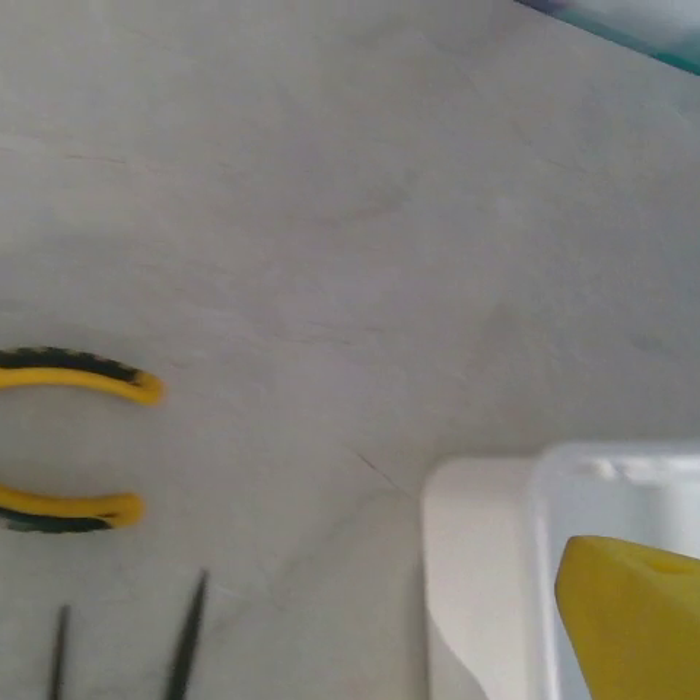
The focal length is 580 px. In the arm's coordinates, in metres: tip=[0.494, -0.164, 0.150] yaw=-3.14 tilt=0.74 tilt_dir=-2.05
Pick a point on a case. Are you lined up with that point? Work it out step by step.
Case: at (479, 569)
Spot straight below the gripper: (138, 513)
Offset right in the image ≈ 0.128 m
Offset up in the image ≈ -0.025 m
Image right, in the arm's axes = (cos(yaw), sin(yaw)) = (cos(-3.14), sin(-3.14)) = (-1.000, -0.002)
Image up, in the arm's axes = (-sin(yaw), cos(yaw)) = (0.002, -1.000)
Move = offset right · image right + offset up · image up = 0.128 · (-1.000, -0.002) + (-0.025) · (0.002, -1.000) = (-0.128, 0.025) m
Goal = tip + move = (0.494, -0.164) + (-0.128, 0.025) = (0.366, -0.139) m
Distance to move = √((-0.128)² + 0.025²) = 0.130 m
Lined up (within 0.02 m)? 0.130 ≥ 0.02, so no
